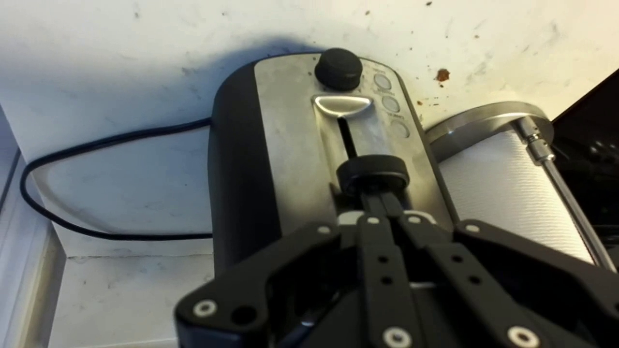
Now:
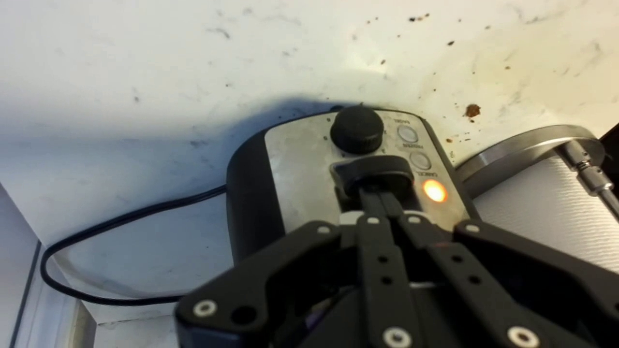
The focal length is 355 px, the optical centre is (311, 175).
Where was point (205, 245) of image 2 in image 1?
[183, 183]
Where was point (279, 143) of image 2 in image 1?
[267, 73]
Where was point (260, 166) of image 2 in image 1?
[247, 92]
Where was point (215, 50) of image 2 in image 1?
out of view
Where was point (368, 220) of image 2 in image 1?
on the gripper
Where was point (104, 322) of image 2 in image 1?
[74, 256]
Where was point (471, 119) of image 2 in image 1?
[440, 83]
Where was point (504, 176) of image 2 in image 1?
[464, 144]
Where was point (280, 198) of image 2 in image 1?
[264, 118]
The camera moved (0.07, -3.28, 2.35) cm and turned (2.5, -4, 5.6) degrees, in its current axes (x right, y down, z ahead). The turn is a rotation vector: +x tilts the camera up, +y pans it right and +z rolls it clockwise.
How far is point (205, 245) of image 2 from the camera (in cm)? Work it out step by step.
Match in image 1: (183, 183)
Lens distortion: small
With the camera's turn undone = (183, 183) rotated by (-2.5, 4, -5.6) degrees = (212, 209)
Disparity in y = 209 − 245 = -36 px
Pixels from centre = 209 − 175 = 34 px
Depth = (focal length × move down − pixels from centre × move ahead) / disparity = (355 × (-3.28) − 34 × 2.35) / (-36) = (-1164.4 − 79.9) / (-36) = -1244.3 / (-36) = 34.6 cm
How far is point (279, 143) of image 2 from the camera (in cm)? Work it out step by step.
Match in image 1: (267, 73)
Lens distortion: small
With the camera's turn undone = (267, 73) rotated by (-2.5, 4, -5.6) degrees = (284, 94)
Disparity in y = 94 − 143 = -49 px
Pixels from centre = 94 − 175 = -81 px
Depth = (focal length × move down − pixels from centre × move ahead) / disparity = (355 × (-3.28) − (-81) × 2.35) / (-49) = (-1164.4 − (-190.35)) / (-49) = -974.05 / (-49) = 19.9 cm
